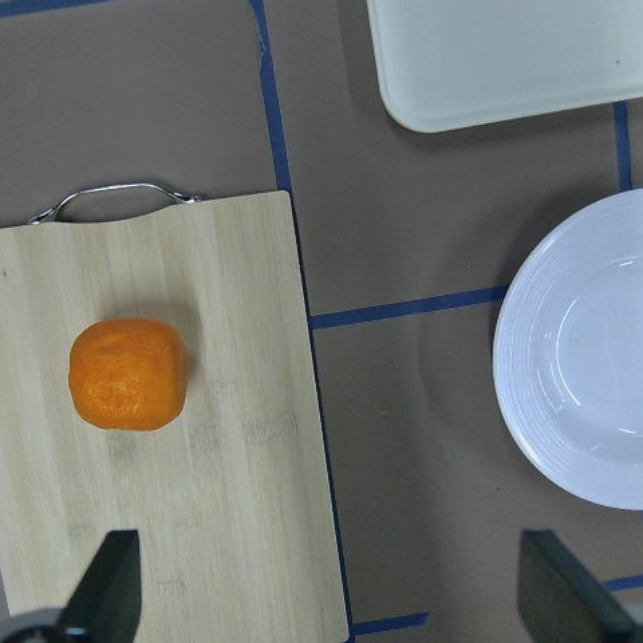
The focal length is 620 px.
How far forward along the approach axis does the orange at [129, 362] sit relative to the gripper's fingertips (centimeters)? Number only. 20.8
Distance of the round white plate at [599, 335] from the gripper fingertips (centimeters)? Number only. 36.7
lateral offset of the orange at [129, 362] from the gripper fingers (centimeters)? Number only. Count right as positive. -10.1
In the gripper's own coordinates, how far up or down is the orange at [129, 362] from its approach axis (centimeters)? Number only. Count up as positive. 1.1
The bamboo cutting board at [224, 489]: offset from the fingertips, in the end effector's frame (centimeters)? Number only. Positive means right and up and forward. -5.2, -9.3, 27.7
